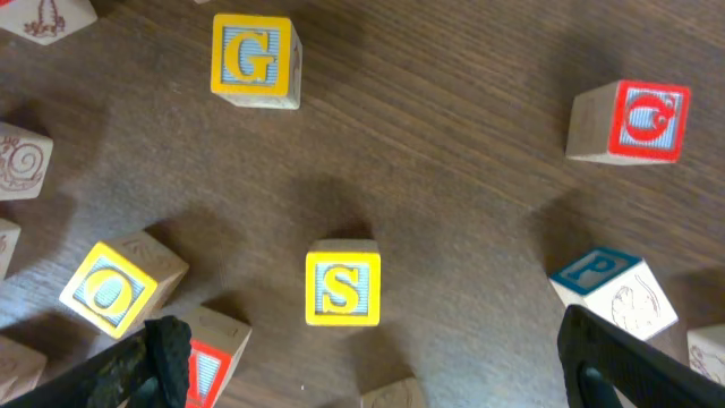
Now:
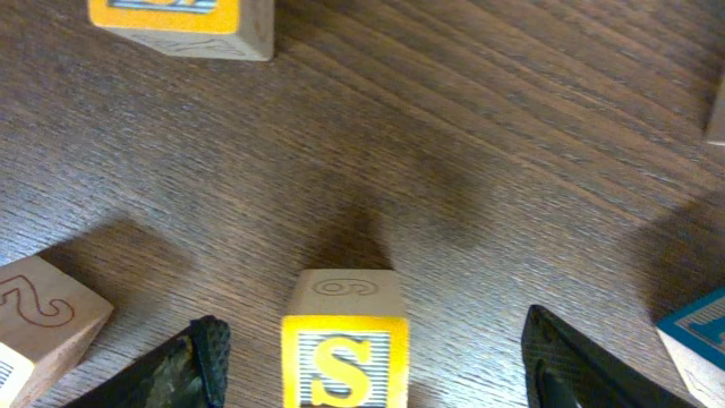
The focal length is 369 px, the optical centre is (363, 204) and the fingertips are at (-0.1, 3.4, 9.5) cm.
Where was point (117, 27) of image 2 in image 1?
[222, 93]
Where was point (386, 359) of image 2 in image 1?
[367, 281]
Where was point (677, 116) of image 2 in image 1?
[547, 142]
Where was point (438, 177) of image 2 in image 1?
[402, 180]
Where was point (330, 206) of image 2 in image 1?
[333, 199]
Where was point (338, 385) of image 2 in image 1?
[338, 298]
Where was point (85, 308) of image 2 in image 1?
[175, 263]
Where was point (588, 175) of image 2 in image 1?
[496, 178]
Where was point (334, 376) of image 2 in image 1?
[336, 292]
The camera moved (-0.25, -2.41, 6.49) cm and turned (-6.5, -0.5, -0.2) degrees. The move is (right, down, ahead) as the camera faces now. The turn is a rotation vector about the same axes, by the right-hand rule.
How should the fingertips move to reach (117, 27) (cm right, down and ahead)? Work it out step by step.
Same point in image 1: (222, 93)
Lens distortion: small
Corrected for the turn = (222, 93) rotated by (6.5, 0.5, 0.2) degrees = (220, 45)
Parallax in x = 220 - 117 = 103 px
Pixels from centre = 220 - 363 = -143 px
Depth = (focal length × move right - pixels from centre × move ahead) / parallax = (369 × (-0.25) - (-143) × 6.49) / 103 = (-92.25 - (-928.07)) / 103 = 835.82 / 103 = 8.1 cm
Right of the camera = (x - centre x) × depth / focal length = (117 - 363) × 8.1 / 369 = -5.4 cm
Down from the camera = (y - centre y) × depth / focal length = (27 - 204) × 8.1 / 369 = -3.9 cm
Offset = (right, down, depth) - fingertips = (-5.4, -3.9, 8.1) - (-0.1, 3.4, 9.5) = (-5.3, -7.3, -1.4) cm
If I closed now, would that point be between the fingertips? no
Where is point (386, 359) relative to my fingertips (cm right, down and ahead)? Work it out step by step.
Same point in image 1: (367, 281)
Lens distortion: small
Corrected for the turn = (367, 281) rotated by (6.5, 0.5, 0.2) degrees = (370, 238)
Parallax in y = 238 - 359 = -121 px
Pixels from centre = 238 - 204 = 34 px
Depth = (focal length × move down - pixels from centre × move ahead) / parallax = (369 × (-2.41) - 34 × 6.49) / (-121) = (-889.29 - 220.66) / (-121) = -1109.95 / (-121) = 9.2 cm
Right of the camera = (x - centre x) × depth / focal length = (386 - 363) × 9.2 / 369 = 0.6 cm
Down from the camera = (y - centre y) × depth / focal length = (359 - 204) × 9.2 / 369 = 3.9 cm
Offset = (right, down, depth) - fingertips = (0.6, 3.9, 9.2) - (-0.1, 3.4, 9.5) = (0.7, 0.5, -0.3) cm
If I closed now, would that point be between the fingertips? yes
